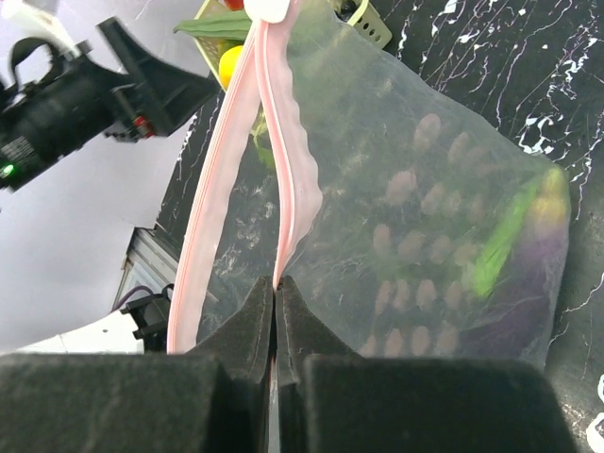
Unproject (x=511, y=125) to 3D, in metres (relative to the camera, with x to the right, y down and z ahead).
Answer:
(0.207, -0.100, 0.417)

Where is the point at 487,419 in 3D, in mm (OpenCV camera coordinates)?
(14, 14, 31)

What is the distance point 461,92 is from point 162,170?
0.572 meters

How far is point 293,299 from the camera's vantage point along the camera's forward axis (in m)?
0.116

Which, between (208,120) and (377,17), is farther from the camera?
(208,120)

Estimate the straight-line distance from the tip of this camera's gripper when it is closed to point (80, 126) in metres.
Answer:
0.283

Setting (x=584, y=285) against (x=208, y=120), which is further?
(x=208, y=120)

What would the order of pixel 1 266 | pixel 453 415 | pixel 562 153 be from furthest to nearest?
pixel 1 266, pixel 562 153, pixel 453 415

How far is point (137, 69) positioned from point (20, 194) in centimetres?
46.7

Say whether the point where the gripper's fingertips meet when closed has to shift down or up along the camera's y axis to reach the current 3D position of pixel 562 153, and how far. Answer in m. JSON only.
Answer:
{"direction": "up", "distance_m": 0.088}

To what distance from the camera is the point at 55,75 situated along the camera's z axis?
33.1cm

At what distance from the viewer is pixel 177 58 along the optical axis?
0.740m

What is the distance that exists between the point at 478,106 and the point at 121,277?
743 mm

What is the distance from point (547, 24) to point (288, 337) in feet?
1.509

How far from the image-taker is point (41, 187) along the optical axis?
673mm

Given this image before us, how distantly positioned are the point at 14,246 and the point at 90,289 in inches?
6.85

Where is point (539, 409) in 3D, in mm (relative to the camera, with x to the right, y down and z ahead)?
(18, 14, 31)

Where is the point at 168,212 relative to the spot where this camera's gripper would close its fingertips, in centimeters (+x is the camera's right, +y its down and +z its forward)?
(-24.9, -4.7, 63.2)

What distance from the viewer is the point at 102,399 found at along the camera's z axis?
30mm

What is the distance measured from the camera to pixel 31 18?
0.307 meters

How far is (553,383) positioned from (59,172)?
75.0cm

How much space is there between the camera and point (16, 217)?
0.665 meters

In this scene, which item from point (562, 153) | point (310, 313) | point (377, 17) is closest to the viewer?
point (310, 313)

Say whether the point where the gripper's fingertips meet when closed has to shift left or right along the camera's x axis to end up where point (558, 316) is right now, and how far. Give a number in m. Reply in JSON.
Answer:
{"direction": "right", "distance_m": 0.235}

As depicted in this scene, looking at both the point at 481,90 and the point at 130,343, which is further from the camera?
the point at 130,343

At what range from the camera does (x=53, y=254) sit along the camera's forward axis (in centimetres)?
73.4

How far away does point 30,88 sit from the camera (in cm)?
32.0
